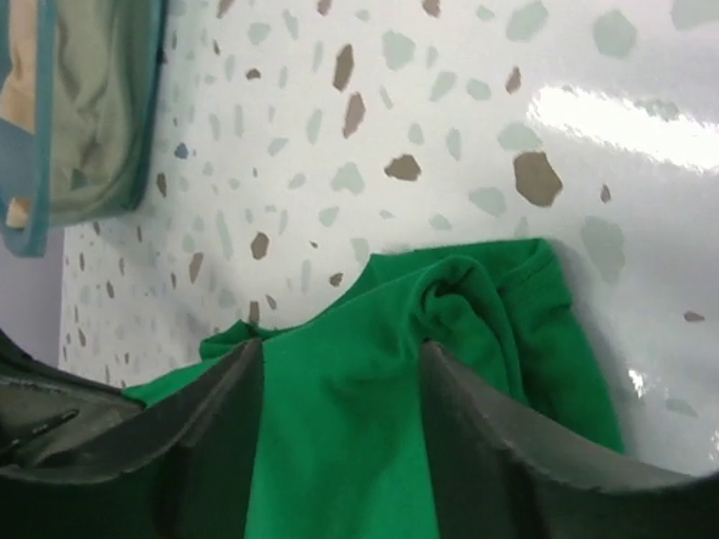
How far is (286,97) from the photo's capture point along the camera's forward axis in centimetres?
29.4

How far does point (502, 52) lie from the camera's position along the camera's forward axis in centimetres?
20.3

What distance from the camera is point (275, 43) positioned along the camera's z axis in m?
0.297

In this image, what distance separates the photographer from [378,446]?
23.2 centimetres

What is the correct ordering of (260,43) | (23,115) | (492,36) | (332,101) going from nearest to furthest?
(492,36) → (332,101) → (260,43) → (23,115)

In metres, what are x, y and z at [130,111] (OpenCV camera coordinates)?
(-0.161, -0.111, 0.393)

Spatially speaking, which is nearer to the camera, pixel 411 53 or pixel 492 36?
pixel 492 36

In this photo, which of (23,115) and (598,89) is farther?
(23,115)

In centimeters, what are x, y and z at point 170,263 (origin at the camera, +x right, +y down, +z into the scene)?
(-13.8, -0.4, 40.8)

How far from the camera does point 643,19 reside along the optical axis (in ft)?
0.553

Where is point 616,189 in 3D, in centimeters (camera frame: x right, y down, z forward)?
(8.0, -2.5, 17.8)

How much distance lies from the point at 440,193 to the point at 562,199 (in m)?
0.051

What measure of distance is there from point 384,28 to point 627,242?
135 millimetres

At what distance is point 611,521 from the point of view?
4.8 cm

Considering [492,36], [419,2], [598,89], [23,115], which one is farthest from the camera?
[23,115]

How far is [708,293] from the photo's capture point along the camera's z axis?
162 mm

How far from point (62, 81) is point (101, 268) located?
172mm

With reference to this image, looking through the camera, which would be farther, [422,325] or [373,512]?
[373,512]

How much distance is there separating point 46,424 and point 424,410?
22.8 cm

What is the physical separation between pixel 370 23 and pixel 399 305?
0.128m

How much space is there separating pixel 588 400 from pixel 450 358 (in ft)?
0.257

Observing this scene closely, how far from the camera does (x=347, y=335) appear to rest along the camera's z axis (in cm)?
22.1

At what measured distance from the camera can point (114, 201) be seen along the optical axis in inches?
16.58
